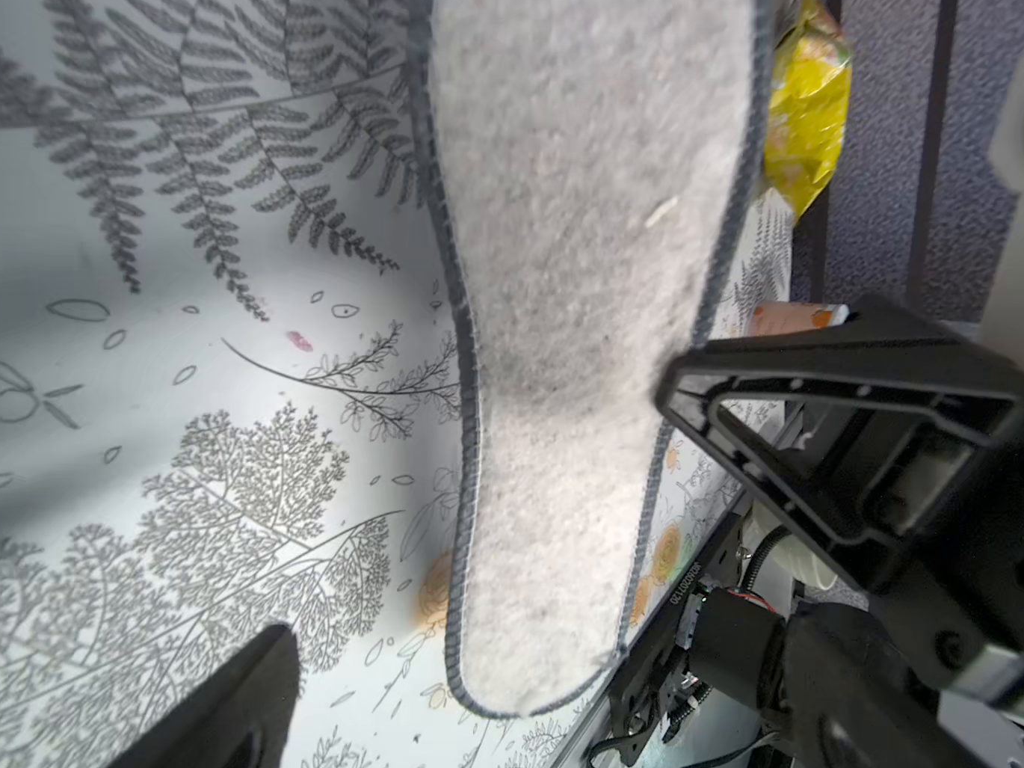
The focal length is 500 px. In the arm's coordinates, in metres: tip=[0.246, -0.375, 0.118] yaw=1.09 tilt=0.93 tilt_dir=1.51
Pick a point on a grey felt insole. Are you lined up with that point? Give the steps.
Grey felt insole: pixel (590, 69)
Where the gripper would land if lowered straight down: (307, 514)
Error right in the picture ≈ 0.019 m
Error up in the picture ≈ 0.101 m
Picture right, in the arm's axes = (cos(yaw), sin(yaw)) = (cos(1.09), sin(1.09)) = (0.462, 0.887)
Picture up, in the arm's axes = (-sin(yaw), cos(yaw)) = (-0.887, 0.462)
Move = error right × picture right + error up × picture up = 0.019 × (0.462, 0.887) + 0.101 × (-0.887, 0.462) = (-0.081, 0.064) m
Goal = tip + move = (0.246, -0.375) + (-0.081, 0.064) = (0.165, -0.311) m
Distance to move = √((-0.081)² + 0.064²) = 0.103 m
Lined up (within 0.02 m)? 0.103 ≥ 0.02, so no
